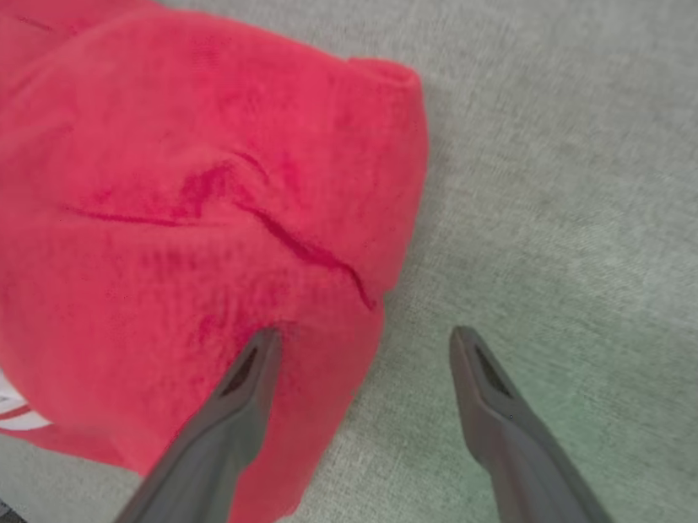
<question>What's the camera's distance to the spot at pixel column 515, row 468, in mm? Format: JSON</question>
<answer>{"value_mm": 68}</answer>
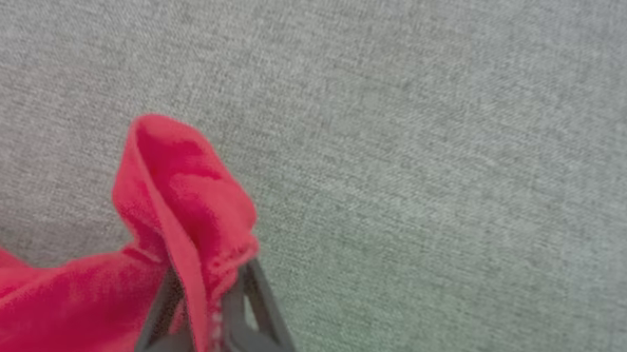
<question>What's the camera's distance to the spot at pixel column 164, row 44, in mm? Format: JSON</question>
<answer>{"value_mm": 149}</answer>
